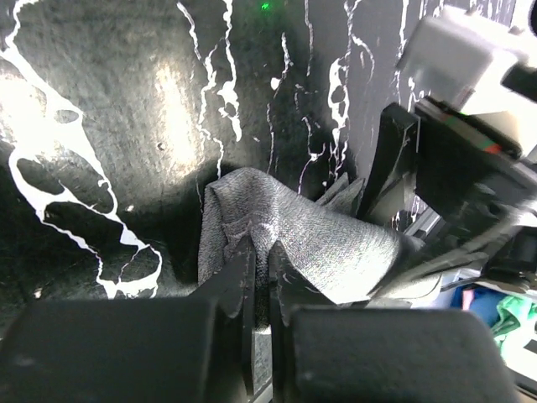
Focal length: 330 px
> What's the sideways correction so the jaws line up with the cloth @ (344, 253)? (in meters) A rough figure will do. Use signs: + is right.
0.04
